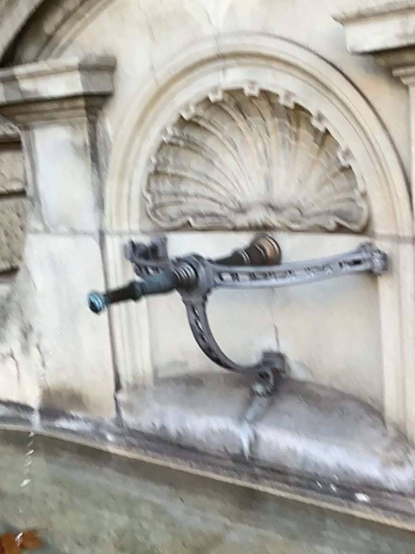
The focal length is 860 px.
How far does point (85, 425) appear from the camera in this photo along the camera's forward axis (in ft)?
8.09

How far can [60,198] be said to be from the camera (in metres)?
2.35

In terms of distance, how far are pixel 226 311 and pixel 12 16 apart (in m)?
0.94

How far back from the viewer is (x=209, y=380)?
221 cm

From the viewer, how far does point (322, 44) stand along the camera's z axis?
1795 millimetres

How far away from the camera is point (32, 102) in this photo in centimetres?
230

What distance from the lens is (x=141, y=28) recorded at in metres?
2.10

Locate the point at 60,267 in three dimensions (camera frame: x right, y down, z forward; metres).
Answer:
(-0.42, -0.03, 2.42)

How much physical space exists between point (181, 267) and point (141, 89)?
516mm

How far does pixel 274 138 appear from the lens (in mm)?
2019

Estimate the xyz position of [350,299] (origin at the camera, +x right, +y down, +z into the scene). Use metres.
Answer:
(0.33, 0.05, 1.96)

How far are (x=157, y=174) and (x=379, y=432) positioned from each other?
33.8 inches

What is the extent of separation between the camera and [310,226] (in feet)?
6.61

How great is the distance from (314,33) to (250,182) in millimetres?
435

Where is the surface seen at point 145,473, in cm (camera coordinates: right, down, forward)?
(-17, 55, 239)

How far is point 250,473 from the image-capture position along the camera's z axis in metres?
2.10
